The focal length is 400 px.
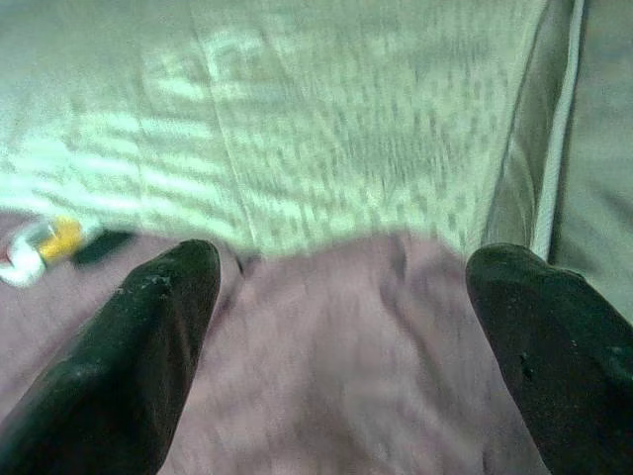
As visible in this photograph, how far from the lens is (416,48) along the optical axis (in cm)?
43.9

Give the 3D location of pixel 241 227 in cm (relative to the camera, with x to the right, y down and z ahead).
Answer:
(-6.3, -0.8, 32.4)

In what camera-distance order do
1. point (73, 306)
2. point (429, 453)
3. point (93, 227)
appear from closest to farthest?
point (429, 453) < point (73, 306) < point (93, 227)

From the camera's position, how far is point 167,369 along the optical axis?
0.230ft

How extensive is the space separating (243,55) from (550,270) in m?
0.56

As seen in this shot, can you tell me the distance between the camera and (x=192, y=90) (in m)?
0.52

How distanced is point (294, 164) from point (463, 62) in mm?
202

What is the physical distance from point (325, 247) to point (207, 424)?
0.13m

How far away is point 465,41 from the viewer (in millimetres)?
425

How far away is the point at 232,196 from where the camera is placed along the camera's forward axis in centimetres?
35.3

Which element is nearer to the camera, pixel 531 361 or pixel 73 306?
pixel 531 361

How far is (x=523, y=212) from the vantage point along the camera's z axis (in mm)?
305

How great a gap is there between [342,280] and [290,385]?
74mm

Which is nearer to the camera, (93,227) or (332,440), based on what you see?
(332,440)

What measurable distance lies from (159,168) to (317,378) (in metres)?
0.29

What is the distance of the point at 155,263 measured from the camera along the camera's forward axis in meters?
0.08

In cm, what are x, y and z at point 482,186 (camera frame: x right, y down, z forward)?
(11.7, -3.7, 29.0)

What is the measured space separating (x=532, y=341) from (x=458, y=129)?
0.964 ft

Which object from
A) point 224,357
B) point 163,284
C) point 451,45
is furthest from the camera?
point 451,45

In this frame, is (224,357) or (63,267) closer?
(224,357)

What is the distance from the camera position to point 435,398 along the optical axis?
0.20 meters

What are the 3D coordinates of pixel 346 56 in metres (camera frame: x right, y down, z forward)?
(0.031, -0.212, 0.471)

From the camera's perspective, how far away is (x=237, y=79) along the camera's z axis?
0.51 meters
